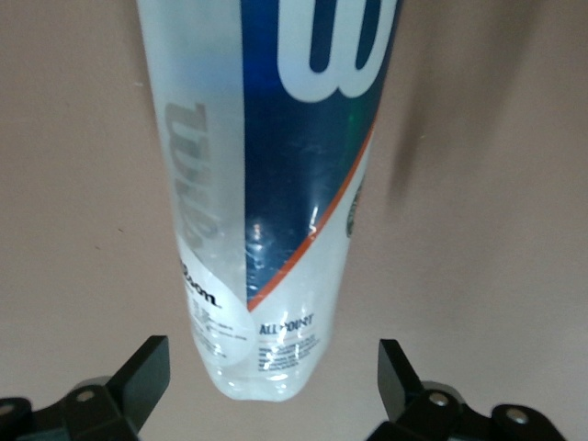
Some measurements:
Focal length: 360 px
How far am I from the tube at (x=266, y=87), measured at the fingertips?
0.12 meters
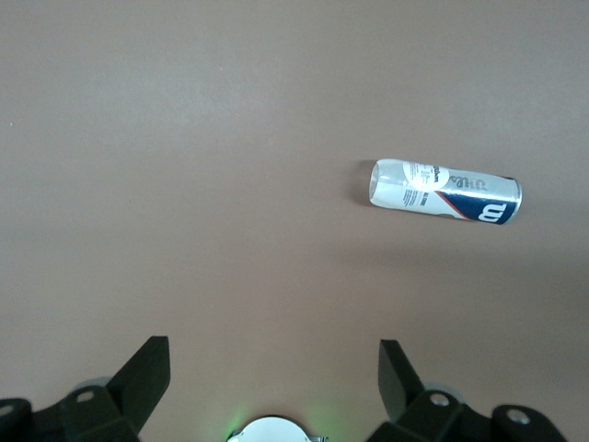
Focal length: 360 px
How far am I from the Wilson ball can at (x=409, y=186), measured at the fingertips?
0.41 meters
